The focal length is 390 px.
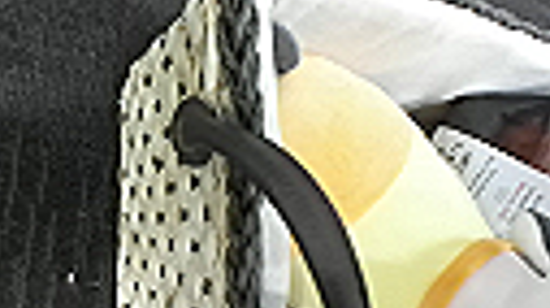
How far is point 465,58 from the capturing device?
28.3 cm

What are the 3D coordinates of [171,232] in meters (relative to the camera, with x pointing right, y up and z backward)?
(-0.052, -0.039, -0.189)

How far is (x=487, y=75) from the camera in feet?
1.027

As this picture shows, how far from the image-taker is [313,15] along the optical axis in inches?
8.36

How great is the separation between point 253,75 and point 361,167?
0.090 metres

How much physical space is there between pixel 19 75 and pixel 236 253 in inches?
8.41

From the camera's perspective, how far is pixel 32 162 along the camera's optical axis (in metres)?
0.250

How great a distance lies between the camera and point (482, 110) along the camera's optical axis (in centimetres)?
35.4

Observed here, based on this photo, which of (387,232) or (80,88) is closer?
(387,232)

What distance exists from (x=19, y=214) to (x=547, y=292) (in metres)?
0.296

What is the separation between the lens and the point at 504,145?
1.102 feet

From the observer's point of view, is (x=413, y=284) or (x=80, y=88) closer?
(x=413, y=284)

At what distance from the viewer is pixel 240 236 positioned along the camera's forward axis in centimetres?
14.3

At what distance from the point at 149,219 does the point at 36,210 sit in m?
0.094

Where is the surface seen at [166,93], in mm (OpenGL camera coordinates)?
(-57, 32, -203)

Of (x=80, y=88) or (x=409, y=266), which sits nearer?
(x=409, y=266)

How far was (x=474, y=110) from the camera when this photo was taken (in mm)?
357

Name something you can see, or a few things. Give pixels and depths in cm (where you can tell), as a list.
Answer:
- black cord (292, 214)
- basket (166, 245): 19.3 cm
